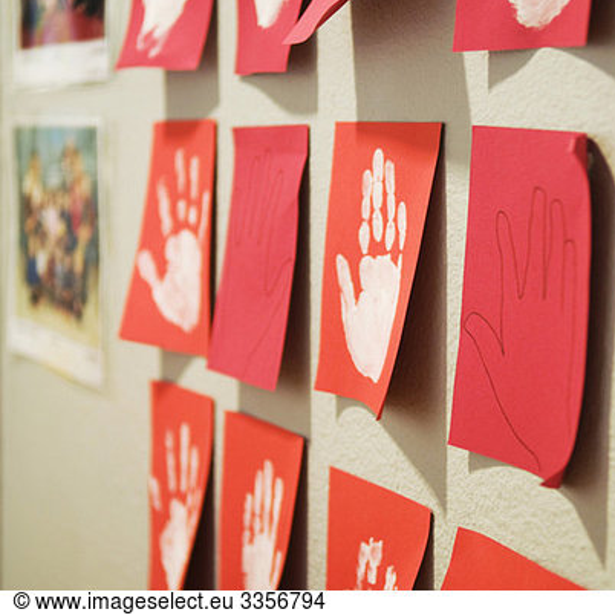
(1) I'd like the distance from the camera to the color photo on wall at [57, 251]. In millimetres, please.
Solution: 1377 mm
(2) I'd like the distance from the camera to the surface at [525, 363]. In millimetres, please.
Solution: 819 mm
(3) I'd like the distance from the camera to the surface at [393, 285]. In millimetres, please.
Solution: 909 mm
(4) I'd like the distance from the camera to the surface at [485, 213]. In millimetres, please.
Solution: 843 mm
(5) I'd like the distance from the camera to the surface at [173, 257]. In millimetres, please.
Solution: 1149 mm
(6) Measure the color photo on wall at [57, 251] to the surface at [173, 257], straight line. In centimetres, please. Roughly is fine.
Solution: 28 cm
